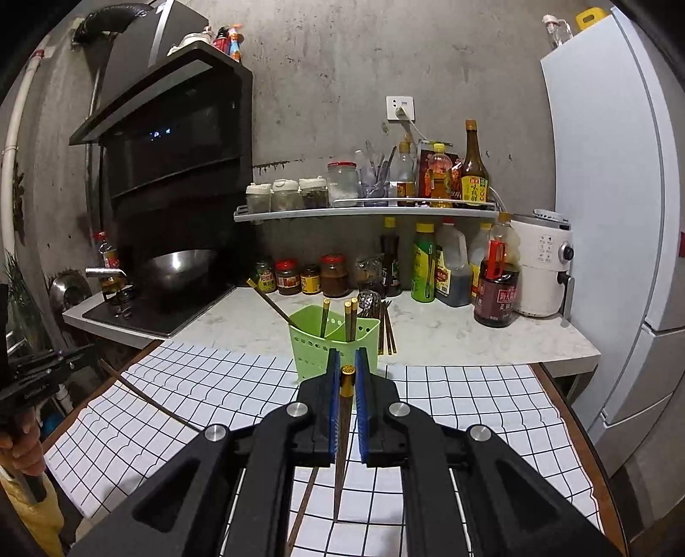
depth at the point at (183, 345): 59cm.
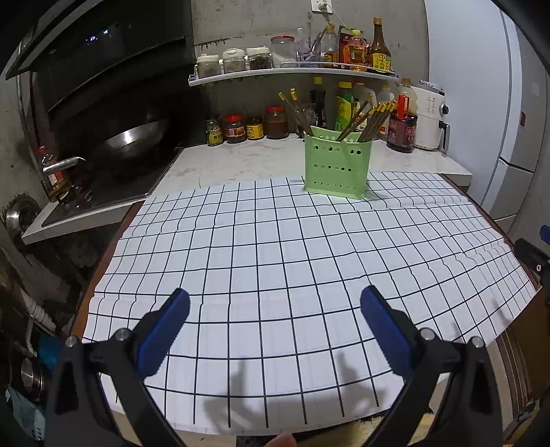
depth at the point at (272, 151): 69cm.
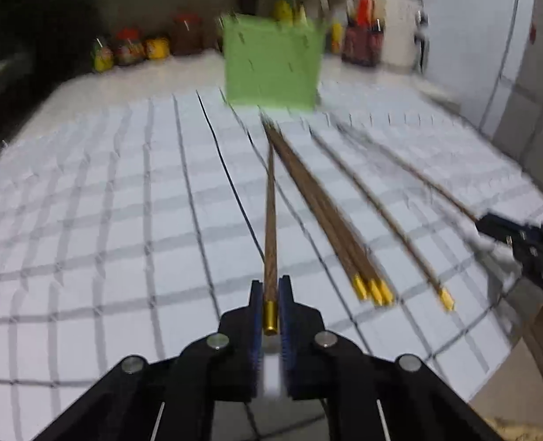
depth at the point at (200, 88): 44cm.
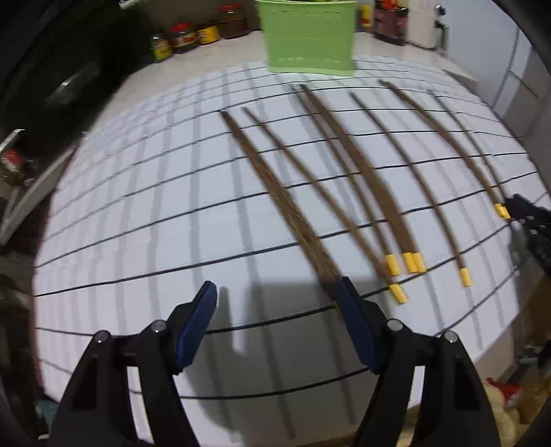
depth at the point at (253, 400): 10cm.
